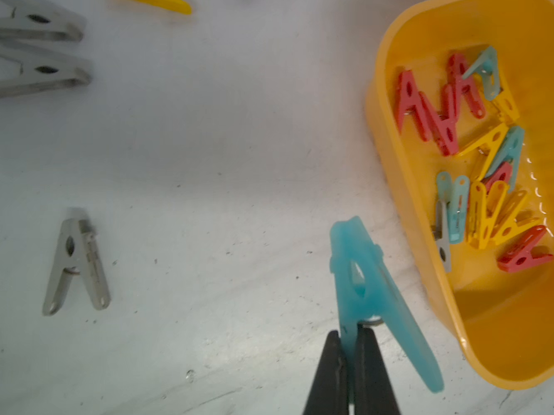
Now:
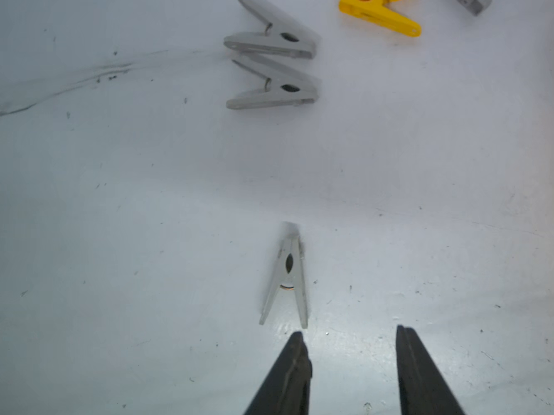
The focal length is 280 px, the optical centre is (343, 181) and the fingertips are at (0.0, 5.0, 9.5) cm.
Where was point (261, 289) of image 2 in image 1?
[48, 278]
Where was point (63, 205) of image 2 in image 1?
out of view
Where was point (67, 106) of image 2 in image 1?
out of view
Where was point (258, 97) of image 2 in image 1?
[8, 81]
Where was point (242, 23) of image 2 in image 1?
out of view
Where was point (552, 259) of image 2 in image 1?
[354, 202]
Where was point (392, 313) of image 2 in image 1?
[205, 278]
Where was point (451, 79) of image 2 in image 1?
[233, 52]
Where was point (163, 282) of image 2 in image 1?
out of view
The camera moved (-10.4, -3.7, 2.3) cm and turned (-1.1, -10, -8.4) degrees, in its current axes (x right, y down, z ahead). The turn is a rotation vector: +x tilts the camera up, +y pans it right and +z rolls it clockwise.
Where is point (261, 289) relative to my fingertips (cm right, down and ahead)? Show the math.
In image 1: (48, 278)
Lens distortion: small
Corrected for the turn = (48, 278) rotated by (1.1, 10, 8.4) degrees = (128, 224)
Parallax in x = 128 - 261 = -133 px
Pixels from centre = 128 - 343 = -215 px
Depth = (focal length * move right - pixels from centre * move ahead) / parallax = (280 * (-10.4) - (-215) * 2.3) / (-133) = (-2912 - (-494.5)) / (-133) = -2417.5 / (-133) = 18.2 cm
Right of the camera ~ -5.3 cm
Down from the camera ~ 6.6 cm
Offset = (right, down, depth) - fingertips = (-5.3, 6.6, 18.2) - (0.0, 5.0, 9.5) = (-5.3, 1.6, 8.7) cm
Between the fingers? no
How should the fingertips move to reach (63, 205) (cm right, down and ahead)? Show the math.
In image 1: out of view, so can't triangulate
Depth ~ 17.5 cm
Right of the camera = (x - centre x) * depth / focal length = (63 - 343) * 17.5 / 280 = -17.5 cm
Down from the camera = (y - centre y) * depth / focal length = (205 - 181) * 17.5 / 280 = 1.5 cm
Offset = (right, down, depth) - fingertips = (-17.5, 1.5, 17.5) - (0.0, 5.0, 9.5) = (-17.5, -3.5, 8.0) cm
Between the fingers? no
